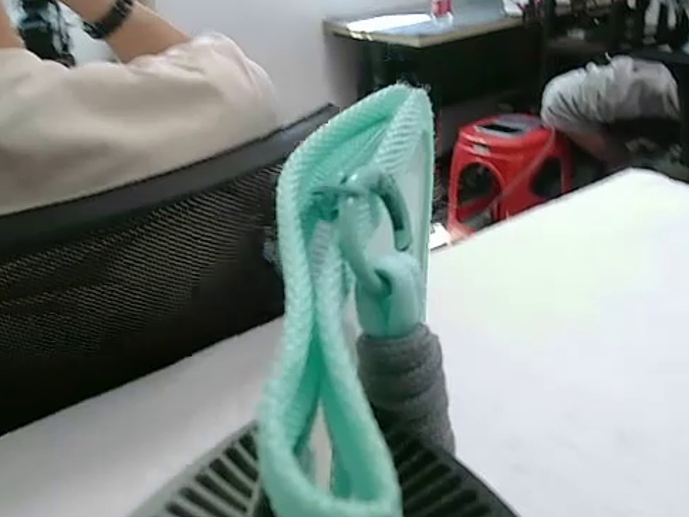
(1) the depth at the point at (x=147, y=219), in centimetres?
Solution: about 50.4 cm
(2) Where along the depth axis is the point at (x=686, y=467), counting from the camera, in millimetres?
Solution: about 388 mm
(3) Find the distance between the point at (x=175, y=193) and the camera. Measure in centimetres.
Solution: about 50.9 cm
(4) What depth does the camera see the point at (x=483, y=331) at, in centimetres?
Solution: about 55.1 cm
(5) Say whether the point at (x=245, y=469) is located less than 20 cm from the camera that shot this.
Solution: yes
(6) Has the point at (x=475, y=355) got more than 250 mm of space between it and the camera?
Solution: yes
